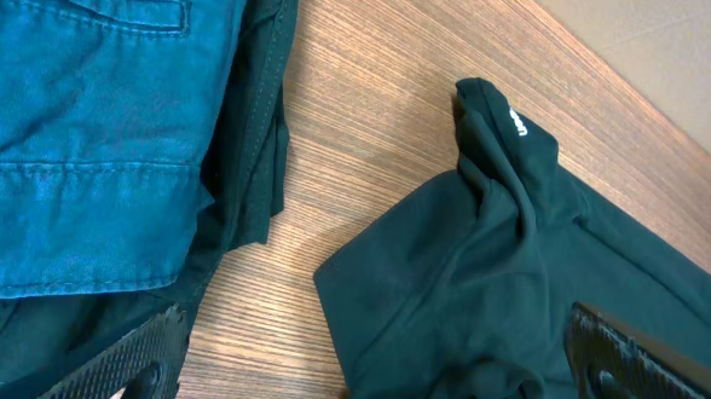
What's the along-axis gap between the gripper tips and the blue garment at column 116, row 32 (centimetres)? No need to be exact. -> 7 centimetres
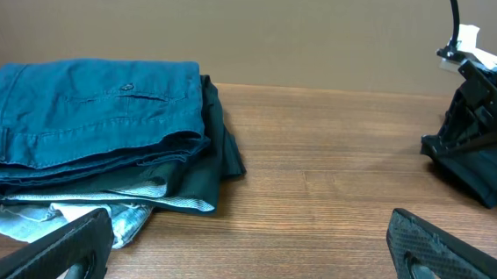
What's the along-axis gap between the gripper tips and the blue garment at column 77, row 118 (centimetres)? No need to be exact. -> 20 centimetres
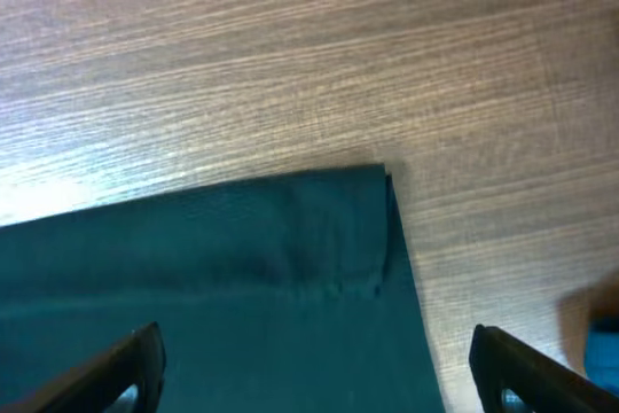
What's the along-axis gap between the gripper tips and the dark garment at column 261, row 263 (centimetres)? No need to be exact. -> 10 centimetres
